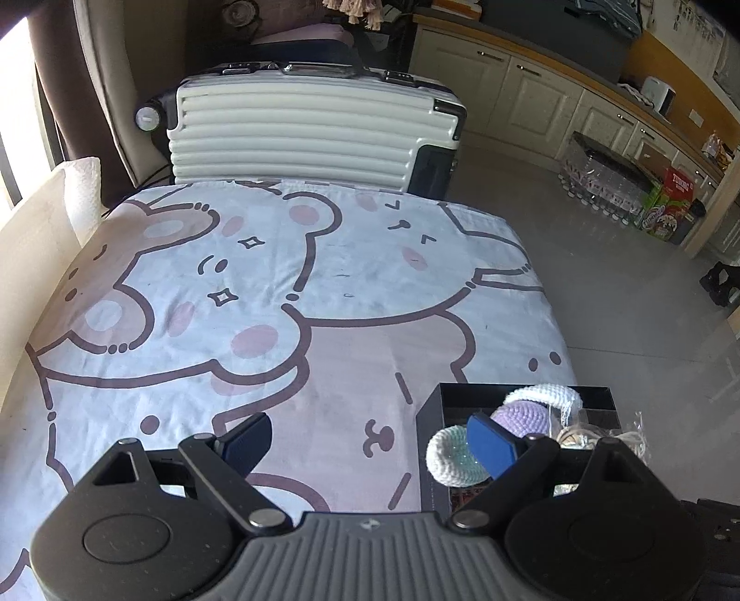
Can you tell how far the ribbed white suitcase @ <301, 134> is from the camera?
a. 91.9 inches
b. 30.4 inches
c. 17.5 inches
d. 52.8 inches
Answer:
c
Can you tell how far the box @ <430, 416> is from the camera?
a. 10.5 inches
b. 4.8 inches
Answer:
a
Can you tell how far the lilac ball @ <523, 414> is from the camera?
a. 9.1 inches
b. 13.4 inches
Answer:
a
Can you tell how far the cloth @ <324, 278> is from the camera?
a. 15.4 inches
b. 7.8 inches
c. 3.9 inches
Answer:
a
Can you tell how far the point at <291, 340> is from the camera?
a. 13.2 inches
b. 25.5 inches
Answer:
a
